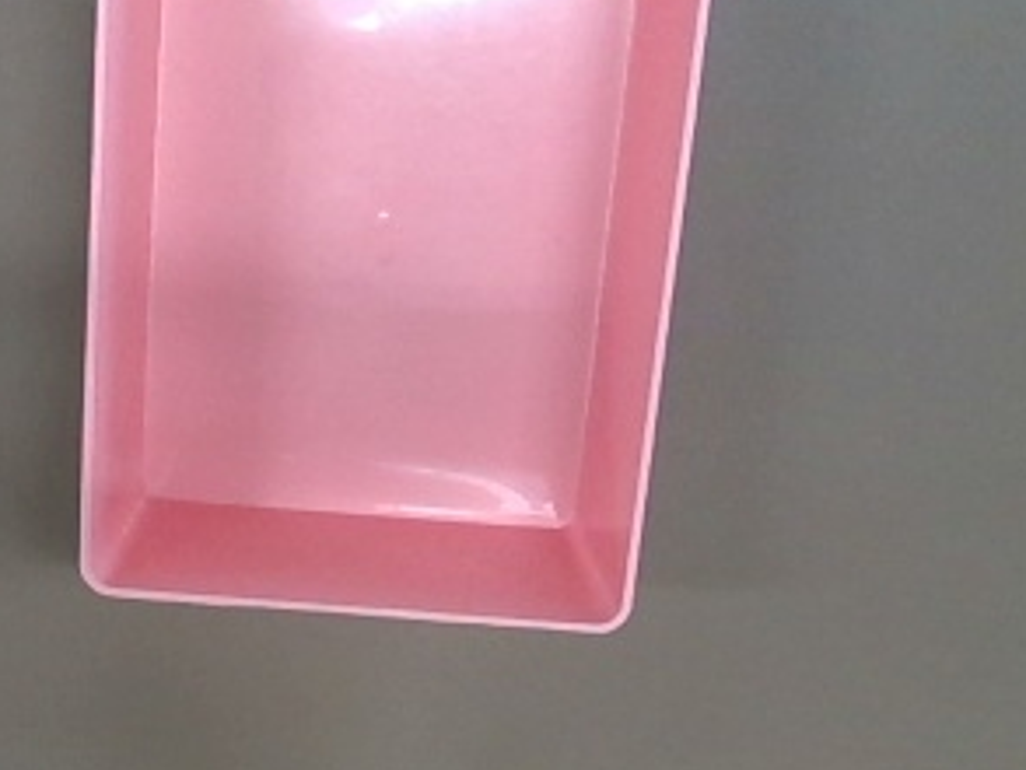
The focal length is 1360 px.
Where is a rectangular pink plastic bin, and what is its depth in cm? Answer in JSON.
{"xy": [400, 71], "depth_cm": 63.8}
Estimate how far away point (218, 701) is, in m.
0.715
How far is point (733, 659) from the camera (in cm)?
70.0
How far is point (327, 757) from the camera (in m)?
0.721
